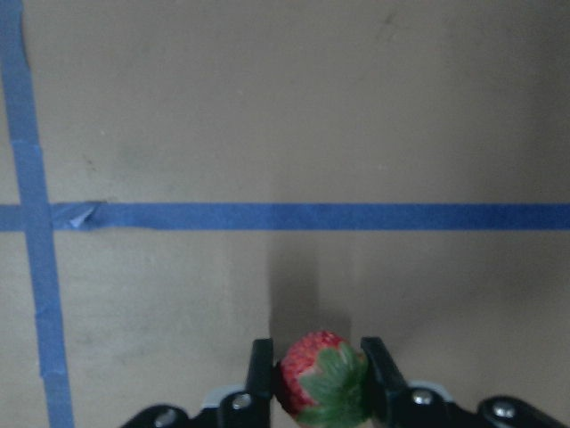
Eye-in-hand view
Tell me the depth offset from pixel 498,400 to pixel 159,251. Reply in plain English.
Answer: Taking pixel 498,400 as the reference, pixel 159,251 is farther away by 0.047 metres.
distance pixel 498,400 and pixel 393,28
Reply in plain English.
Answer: The Euclidean distance from pixel 498,400 to pixel 393,28 measures 0.117 metres.
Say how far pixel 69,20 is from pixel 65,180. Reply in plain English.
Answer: A string stretched from pixel 69,20 to pixel 65,180 would measure 0.054 metres.
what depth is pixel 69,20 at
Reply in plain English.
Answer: Pixel 69,20 sits 0.136 metres from the camera.
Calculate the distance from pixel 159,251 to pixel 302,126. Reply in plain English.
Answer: A string stretched from pixel 159,251 to pixel 302,126 would measure 0.069 metres.
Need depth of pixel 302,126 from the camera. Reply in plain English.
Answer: The range from the camera to pixel 302,126 is 0.145 metres.
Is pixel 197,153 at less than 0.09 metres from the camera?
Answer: No
